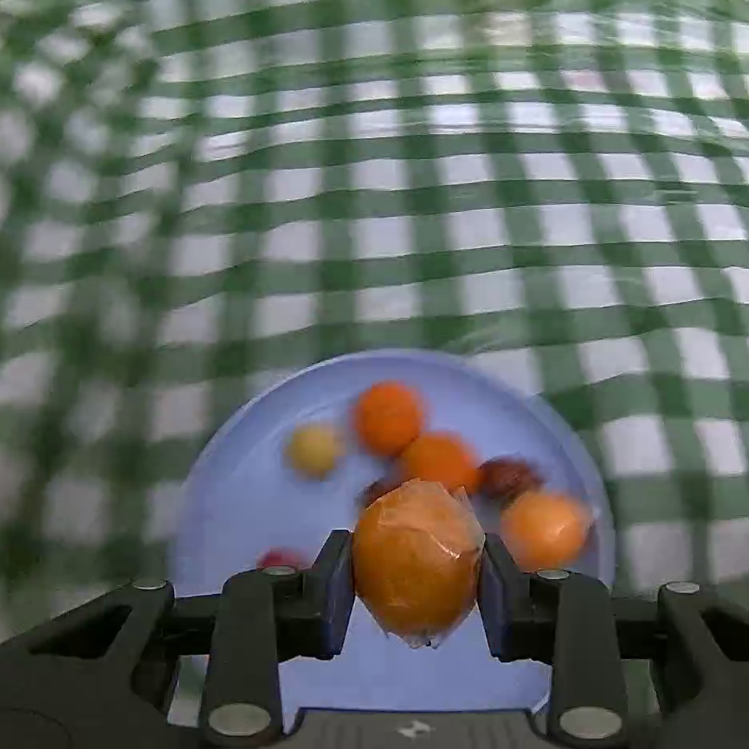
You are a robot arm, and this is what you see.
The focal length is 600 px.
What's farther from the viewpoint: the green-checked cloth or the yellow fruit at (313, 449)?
The green-checked cloth.

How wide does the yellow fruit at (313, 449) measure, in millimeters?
26 mm.

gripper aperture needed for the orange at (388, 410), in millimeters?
36 mm.

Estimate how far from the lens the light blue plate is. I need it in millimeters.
284 mm.

